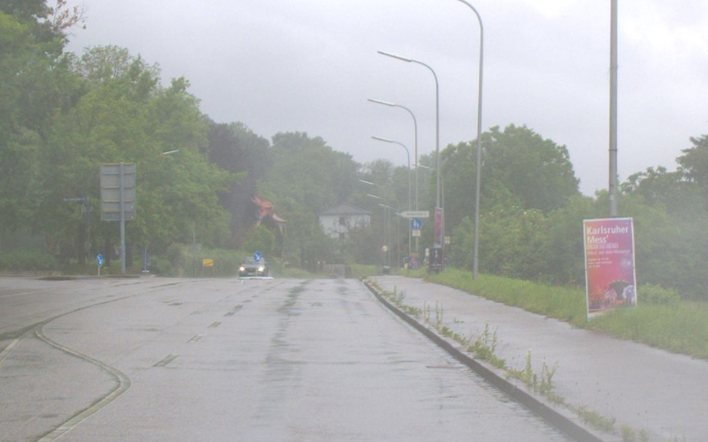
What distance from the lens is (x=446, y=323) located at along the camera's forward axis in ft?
117

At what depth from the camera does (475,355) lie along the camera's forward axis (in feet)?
93.9

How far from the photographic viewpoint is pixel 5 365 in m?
25.3

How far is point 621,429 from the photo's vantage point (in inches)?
644

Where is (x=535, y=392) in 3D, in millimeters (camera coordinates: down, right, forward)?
(1641, 1747, 21275)

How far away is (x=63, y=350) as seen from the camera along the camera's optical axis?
2840 cm

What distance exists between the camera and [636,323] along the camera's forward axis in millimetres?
31323

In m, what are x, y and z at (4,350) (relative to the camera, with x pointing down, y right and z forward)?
(1.67, -4.50, 28.30)

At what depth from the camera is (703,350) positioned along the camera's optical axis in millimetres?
25541

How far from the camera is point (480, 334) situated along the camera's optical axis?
104ft

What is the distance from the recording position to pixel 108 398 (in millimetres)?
20191

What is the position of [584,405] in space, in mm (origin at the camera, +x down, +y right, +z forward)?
(1553, 1950, 18647)
